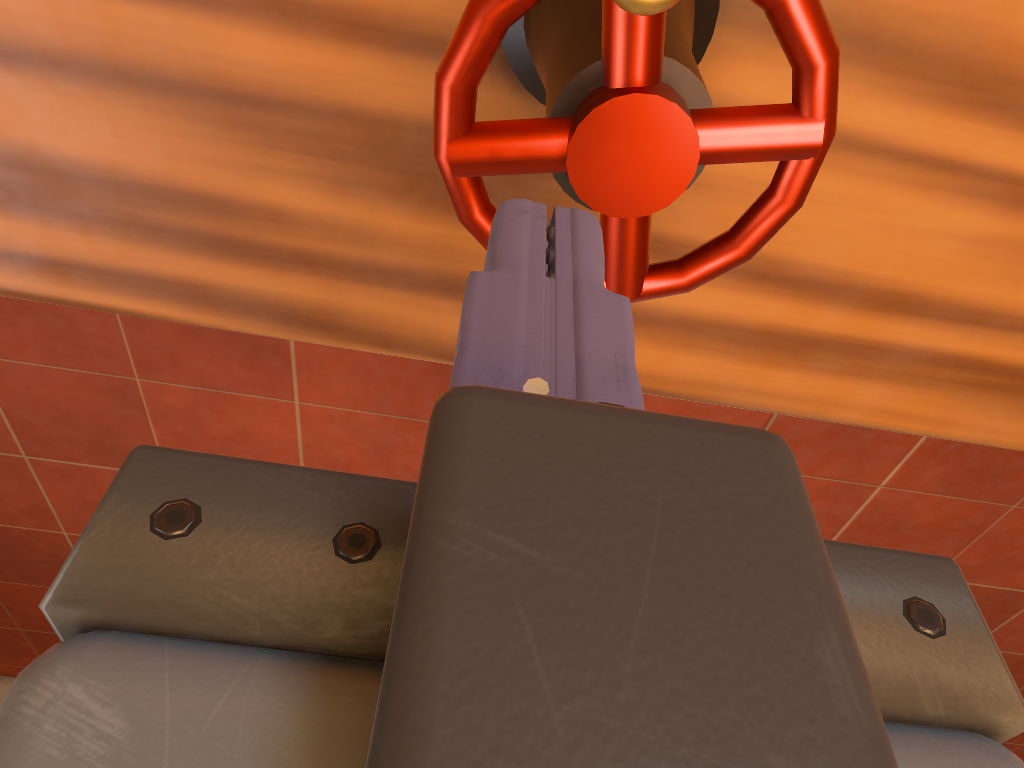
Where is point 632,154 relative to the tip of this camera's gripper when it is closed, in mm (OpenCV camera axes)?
(27, -33, 30)

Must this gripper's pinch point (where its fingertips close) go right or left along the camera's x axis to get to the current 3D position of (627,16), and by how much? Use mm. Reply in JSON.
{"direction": "right", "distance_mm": 22}

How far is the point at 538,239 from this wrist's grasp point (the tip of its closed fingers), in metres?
0.021

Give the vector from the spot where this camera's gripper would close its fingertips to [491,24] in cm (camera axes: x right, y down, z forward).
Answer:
(-1.1, -6.1, 1.5)

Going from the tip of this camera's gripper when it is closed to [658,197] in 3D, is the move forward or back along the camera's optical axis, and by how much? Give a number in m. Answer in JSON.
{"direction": "forward", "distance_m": 0.038}

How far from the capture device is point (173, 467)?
2.82 inches

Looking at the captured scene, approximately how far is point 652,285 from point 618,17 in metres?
0.082

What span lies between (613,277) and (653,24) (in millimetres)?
75

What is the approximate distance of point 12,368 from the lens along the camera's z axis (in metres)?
1.557

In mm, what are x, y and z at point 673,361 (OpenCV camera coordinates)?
(100, -14, 425)

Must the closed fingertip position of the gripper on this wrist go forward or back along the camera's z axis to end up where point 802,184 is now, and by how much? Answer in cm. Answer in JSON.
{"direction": "forward", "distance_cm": 4.0}

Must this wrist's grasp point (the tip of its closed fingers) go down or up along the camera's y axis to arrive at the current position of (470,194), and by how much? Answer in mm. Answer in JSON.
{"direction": "up", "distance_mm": 28}

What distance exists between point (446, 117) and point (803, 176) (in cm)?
10.2

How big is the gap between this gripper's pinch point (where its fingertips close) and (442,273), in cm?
23.8

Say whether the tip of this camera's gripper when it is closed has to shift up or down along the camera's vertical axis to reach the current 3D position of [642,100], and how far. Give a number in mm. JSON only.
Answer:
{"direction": "up", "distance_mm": 44}

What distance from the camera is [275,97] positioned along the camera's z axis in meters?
0.322

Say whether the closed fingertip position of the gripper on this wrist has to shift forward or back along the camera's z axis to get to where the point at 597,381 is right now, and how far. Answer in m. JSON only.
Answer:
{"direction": "back", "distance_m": 0.049}

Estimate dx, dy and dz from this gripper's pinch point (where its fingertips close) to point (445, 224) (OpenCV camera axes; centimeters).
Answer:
(-4.1, -5.6, 20.9)

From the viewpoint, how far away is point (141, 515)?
2.64 inches

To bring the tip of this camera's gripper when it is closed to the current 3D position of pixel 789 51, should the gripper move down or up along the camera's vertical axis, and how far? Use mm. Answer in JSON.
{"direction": "up", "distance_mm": 56}
